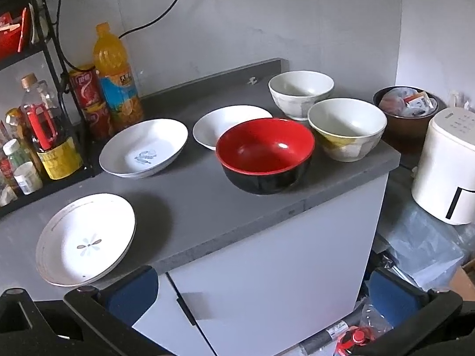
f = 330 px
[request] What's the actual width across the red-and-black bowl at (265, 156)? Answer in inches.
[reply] About 6.4 in
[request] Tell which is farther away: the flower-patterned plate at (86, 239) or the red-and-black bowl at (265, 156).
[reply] The red-and-black bowl
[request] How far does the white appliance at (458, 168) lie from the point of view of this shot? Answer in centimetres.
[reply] About 64.9 cm
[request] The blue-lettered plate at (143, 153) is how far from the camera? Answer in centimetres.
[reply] About 65.9 cm
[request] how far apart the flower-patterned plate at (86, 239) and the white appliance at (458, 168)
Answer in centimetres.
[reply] About 77.0 cm
